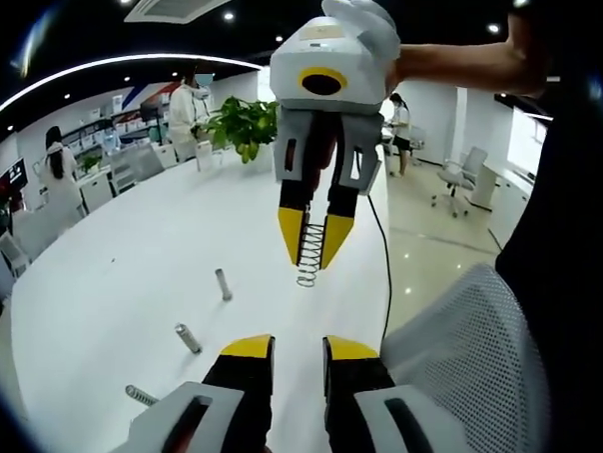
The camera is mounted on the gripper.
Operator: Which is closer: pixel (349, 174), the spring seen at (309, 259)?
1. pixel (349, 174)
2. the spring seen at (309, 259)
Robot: 1. pixel (349, 174)
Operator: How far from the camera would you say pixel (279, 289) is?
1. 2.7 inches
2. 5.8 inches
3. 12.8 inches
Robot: 3. 12.8 inches
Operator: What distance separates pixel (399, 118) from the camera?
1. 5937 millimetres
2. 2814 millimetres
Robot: 2. 2814 millimetres
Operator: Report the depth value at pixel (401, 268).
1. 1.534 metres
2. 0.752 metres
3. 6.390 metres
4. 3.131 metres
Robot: 1. 1.534 metres
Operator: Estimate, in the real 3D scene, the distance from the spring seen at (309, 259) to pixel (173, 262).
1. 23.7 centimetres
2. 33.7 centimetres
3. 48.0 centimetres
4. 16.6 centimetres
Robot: 2. 33.7 centimetres
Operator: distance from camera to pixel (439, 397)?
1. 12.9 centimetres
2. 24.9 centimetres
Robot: 1. 12.9 centimetres
